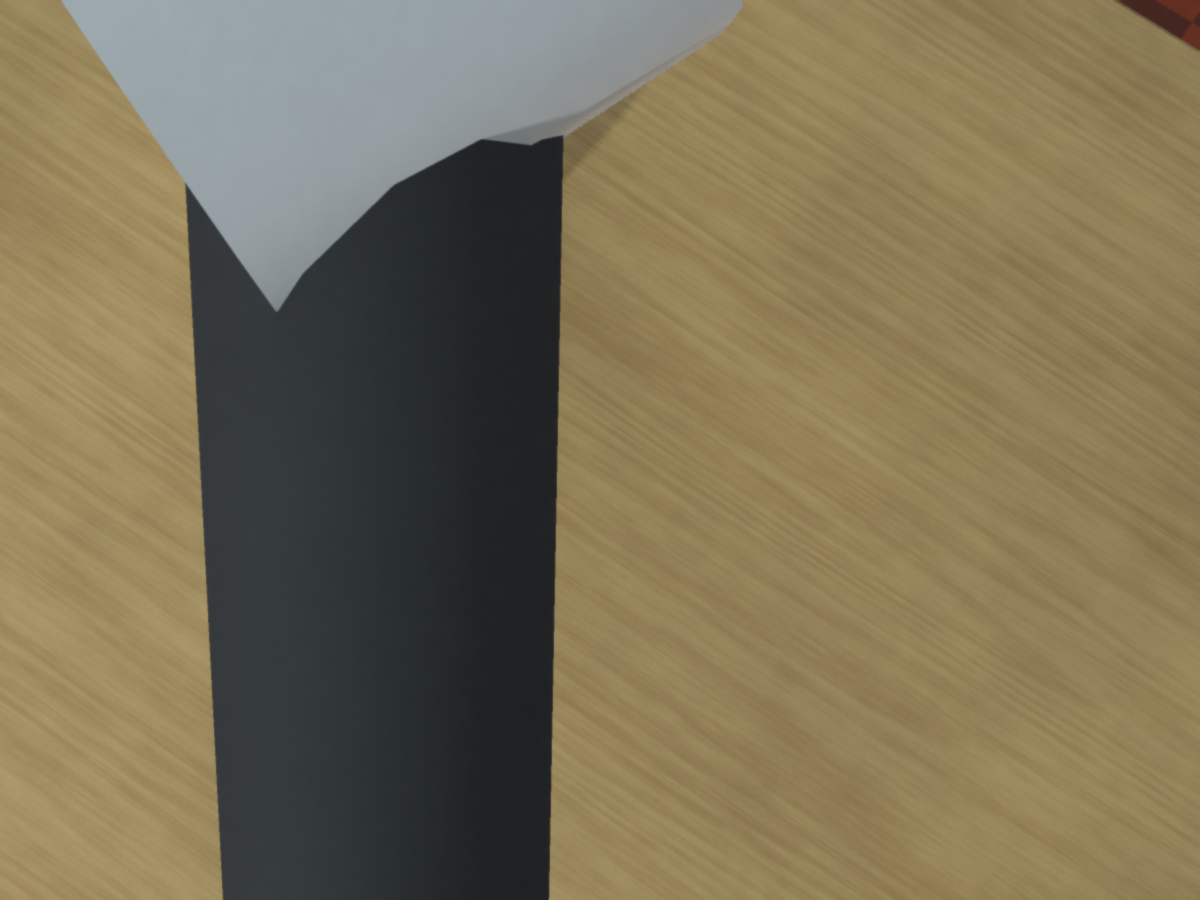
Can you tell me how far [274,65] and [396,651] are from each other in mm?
86

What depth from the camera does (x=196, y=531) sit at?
1.697 ft

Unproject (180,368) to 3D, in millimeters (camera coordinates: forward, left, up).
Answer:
(526, 130, 25)

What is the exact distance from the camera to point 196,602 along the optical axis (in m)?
0.51

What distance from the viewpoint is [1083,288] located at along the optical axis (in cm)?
53.0

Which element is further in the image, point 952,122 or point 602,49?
point 952,122

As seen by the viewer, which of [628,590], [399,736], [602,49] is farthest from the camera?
[628,590]

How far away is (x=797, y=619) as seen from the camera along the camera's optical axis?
1.679 ft

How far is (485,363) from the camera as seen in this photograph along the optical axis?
240mm

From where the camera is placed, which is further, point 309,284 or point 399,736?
point 399,736

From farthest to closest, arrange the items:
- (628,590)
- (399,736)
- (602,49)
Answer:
(628,590) → (399,736) → (602,49)

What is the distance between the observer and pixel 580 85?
233 mm

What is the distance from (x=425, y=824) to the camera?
0.848 feet

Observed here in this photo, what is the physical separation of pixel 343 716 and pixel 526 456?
0.05 metres

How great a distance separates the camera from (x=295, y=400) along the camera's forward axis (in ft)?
0.78

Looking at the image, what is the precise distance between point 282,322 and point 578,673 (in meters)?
0.29

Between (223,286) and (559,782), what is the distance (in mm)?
295

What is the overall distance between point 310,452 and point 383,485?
1.1cm

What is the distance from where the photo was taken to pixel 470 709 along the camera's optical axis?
0.26 meters

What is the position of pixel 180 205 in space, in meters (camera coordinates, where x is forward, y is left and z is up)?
(0.535, 0.132, 0.077)

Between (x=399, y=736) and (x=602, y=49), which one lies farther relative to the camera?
(x=399, y=736)

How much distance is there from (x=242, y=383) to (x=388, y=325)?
0.02 m

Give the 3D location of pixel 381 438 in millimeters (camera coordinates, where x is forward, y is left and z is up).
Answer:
(237, 30, 2)
